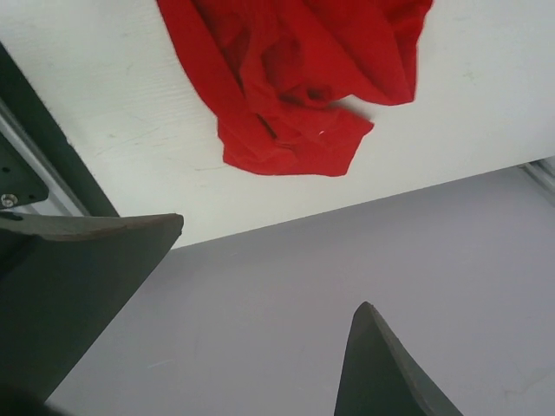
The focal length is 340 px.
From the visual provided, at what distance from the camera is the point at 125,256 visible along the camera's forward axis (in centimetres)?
10.4

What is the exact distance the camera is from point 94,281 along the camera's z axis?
0.306 ft

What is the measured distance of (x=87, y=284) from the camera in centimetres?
9.1

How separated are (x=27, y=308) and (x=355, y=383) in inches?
4.06

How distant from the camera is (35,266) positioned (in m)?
0.070

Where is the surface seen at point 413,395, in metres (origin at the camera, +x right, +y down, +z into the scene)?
(0.033, 0.045, 0.082)

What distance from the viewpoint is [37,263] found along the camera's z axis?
0.070 meters

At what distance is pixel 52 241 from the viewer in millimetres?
70

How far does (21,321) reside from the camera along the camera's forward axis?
0.074 metres

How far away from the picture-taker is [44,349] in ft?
0.283

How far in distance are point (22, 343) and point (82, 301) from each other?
18 mm

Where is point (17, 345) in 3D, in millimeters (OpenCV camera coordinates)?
(-60, 30, 76)

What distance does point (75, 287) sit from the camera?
0.284ft

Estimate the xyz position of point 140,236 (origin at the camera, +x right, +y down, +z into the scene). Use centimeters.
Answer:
(-4.5, 0.8, 10.9)
